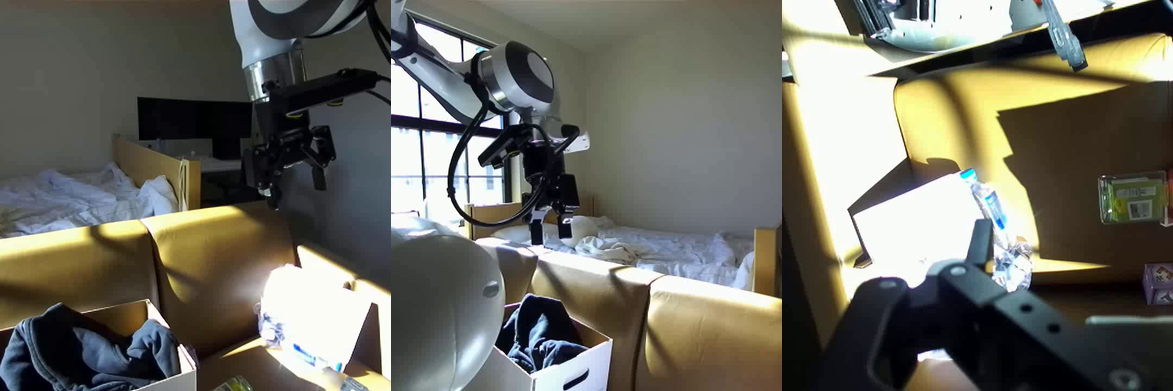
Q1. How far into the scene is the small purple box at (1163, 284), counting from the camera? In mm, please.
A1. 753 mm

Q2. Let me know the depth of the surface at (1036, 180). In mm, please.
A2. 798 mm

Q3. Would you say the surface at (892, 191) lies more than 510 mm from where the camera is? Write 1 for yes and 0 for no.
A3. 1

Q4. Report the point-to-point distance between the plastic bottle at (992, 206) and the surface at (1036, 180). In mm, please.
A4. 103 mm

